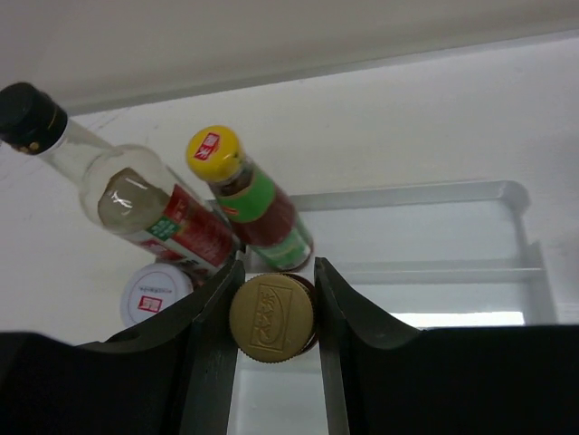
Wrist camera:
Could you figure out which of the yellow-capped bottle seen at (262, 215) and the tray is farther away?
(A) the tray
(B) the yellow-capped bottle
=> A
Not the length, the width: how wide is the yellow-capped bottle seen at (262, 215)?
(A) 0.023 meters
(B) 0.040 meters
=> B
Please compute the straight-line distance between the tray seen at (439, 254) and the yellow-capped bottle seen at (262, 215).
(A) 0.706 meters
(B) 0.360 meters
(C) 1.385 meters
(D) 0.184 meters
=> D
